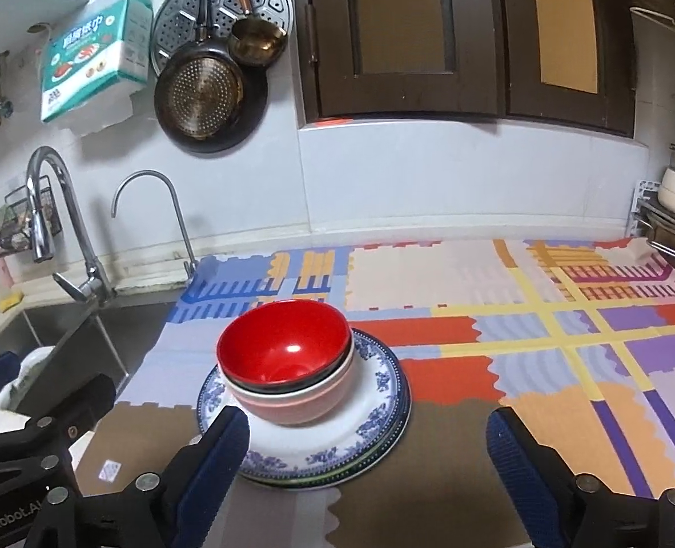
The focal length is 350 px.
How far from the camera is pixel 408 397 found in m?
0.32

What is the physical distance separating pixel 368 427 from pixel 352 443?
0.073 ft

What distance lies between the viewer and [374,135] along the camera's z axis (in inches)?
23.41

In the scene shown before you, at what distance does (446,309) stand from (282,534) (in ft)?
1.19

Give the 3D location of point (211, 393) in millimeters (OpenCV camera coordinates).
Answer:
(-138, 125, 347)

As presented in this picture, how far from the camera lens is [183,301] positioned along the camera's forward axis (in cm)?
58.7

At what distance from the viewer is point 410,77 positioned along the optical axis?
54.6 cm

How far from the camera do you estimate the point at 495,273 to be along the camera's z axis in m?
0.55

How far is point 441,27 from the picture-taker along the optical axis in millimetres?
512

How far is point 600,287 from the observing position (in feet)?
1.57

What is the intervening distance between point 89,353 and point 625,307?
92.4 cm

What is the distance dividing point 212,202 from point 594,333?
2.308ft

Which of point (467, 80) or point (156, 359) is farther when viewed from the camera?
point (467, 80)

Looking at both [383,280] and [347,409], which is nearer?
[347,409]

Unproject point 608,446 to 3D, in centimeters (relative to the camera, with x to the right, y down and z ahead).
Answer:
(26.2, 16.2, 23.5)

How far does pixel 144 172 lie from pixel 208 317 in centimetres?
27.1

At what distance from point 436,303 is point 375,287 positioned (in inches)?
4.02

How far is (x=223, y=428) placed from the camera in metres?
0.10

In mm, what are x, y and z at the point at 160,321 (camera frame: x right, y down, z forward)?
(-319, 78, 572)

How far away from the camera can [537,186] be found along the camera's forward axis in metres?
0.61

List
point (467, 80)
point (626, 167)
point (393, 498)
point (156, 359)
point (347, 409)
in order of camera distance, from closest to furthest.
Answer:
1. point (393, 498)
2. point (347, 409)
3. point (156, 359)
4. point (467, 80)
5. point (626, 167)

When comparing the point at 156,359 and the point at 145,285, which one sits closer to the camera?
the point at 156,359

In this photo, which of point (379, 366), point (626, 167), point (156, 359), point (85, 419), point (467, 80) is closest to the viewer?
point (85, 419)
